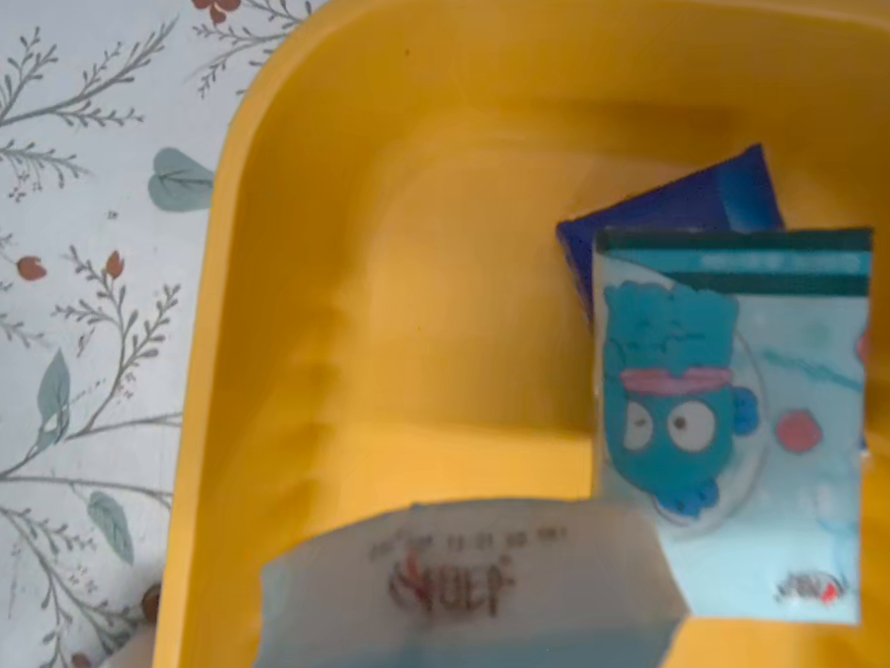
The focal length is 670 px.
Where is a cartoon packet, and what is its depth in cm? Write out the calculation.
Position in the image: (733, 321)
Opposite edges: (721, 617), (733, 234)
Apparent size = sqrt((733 - 721)^2 + (617 - 234)^2) = 383 px
Physical size ≈ 7.0 cm
Depth = focal length * physical size / apparent size = 670 * 7.0 / 383 = 12.2 cm
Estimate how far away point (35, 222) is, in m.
0.210
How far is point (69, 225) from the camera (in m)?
0.209
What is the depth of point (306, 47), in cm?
12.8
